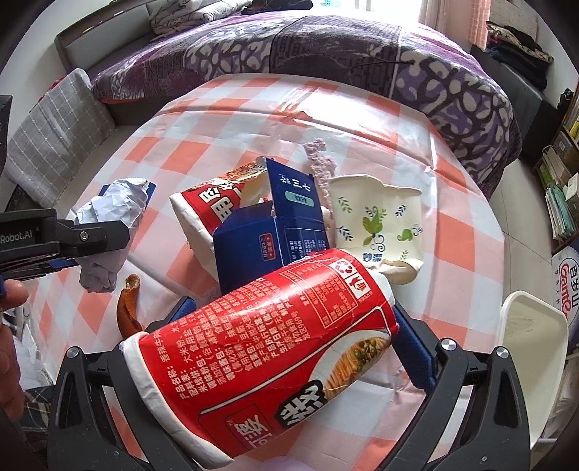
(1) Of the two, point (277, 44) and point (297, 328), which one is farther back?
[A] point (277, 44)
[B] point (297, 328)
Solution: [A]
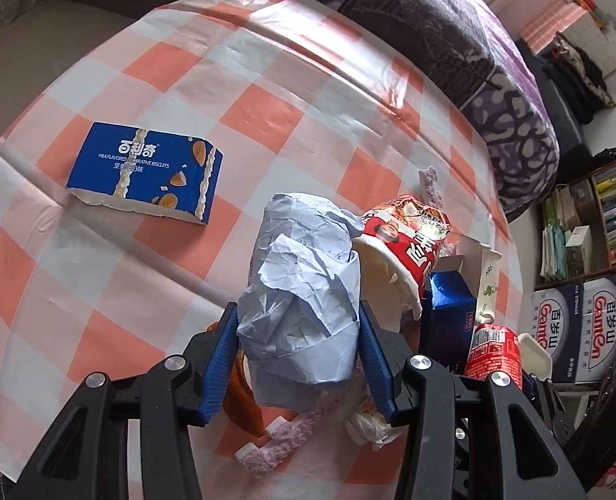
(2) Of the two, point (187, 195) and point (256, 338), which one is farther back?
[A] point (256, 338)
[B] point (187, 195)
Solution: [B]
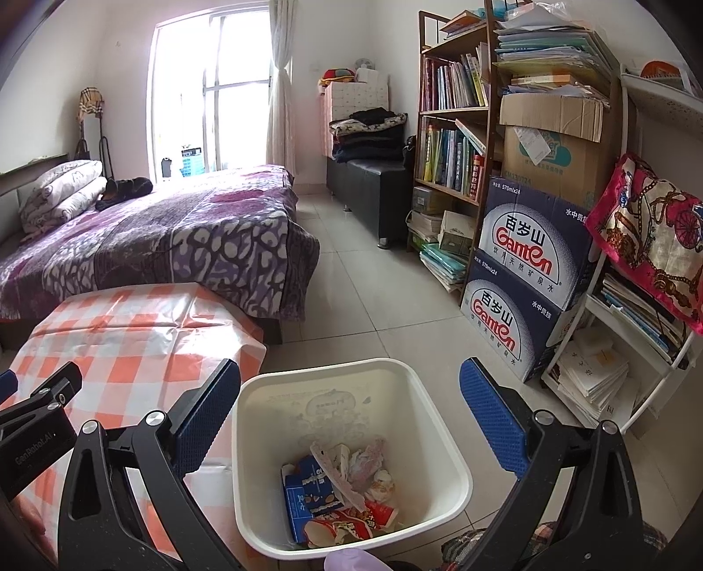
(3) Of the two, point (326, 411) and point (411, 72), which one is farther back?
[A] point (326, 411)
[B] point (411, 72)
Solution: [B]
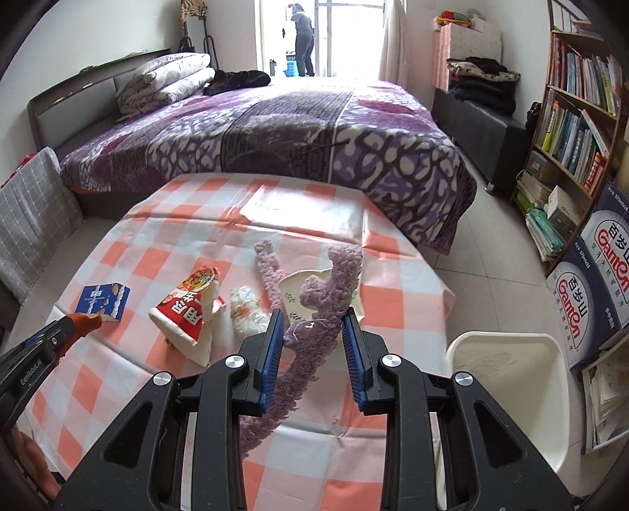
(4) Of the two, point (316, 359) and point (333, 407), which one is farther back?
[A] point (333, 407)
[B] point (316, 359)
Solution: [A]
